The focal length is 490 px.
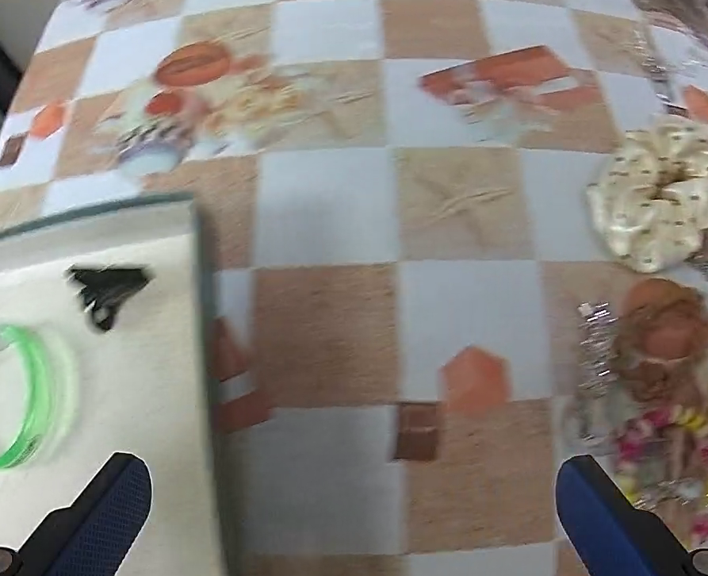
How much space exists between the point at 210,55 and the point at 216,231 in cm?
12.9

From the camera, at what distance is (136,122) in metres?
0.263

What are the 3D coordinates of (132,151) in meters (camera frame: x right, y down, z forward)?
(-0.128, -0.081, 0.256)

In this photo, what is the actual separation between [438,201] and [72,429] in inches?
8.32

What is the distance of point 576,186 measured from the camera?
23.7 centimetres

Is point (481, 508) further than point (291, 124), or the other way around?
point (291, 124)

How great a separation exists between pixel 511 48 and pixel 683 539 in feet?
0.963

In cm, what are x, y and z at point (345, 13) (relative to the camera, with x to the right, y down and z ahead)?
(-0.6, -17.9, 28.3)

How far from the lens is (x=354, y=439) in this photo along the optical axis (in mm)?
202

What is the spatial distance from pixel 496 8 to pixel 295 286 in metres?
0.233

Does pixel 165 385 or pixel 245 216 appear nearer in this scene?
pixel 165 385

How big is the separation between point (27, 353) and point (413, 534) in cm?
20.5

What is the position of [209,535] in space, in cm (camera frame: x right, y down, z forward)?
(-6.3, 10.7, 18.7)

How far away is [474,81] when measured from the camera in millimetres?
261

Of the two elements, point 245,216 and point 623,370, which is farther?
point 245,216

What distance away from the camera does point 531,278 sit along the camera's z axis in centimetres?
22.2

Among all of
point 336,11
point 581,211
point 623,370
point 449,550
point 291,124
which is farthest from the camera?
point 336,11

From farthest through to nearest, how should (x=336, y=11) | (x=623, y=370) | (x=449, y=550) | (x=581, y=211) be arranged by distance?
(x=336, y=11), (x=581, y=211), (x=623, y=370), (x=449, y=550)

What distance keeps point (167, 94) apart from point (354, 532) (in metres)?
0.262

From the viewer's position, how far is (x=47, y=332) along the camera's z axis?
0.715ft

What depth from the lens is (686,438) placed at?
18.5 cm

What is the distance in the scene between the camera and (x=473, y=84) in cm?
26.1

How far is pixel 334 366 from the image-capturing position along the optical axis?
8.36 inches
